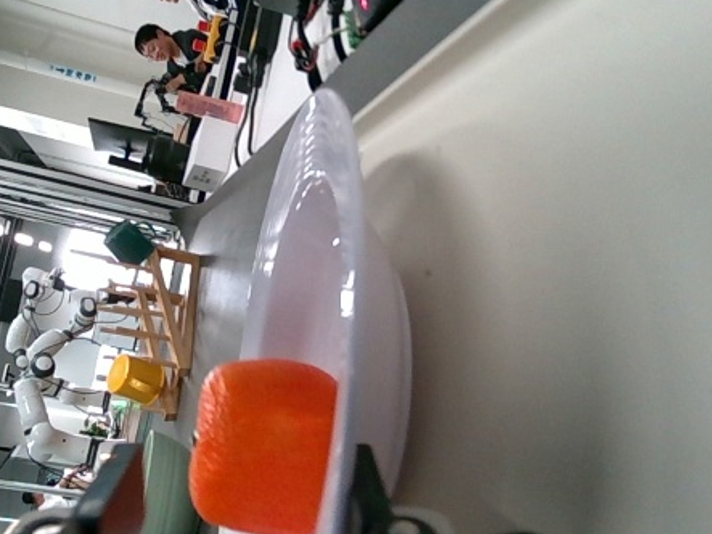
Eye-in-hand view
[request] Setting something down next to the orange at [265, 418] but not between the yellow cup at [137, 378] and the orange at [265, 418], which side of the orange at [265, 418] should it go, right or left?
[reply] right
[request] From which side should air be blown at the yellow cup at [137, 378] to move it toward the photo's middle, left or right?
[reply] left
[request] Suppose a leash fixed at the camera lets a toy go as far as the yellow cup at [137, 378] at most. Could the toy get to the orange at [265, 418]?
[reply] yes
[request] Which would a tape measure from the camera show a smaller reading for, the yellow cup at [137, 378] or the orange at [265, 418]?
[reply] the orange
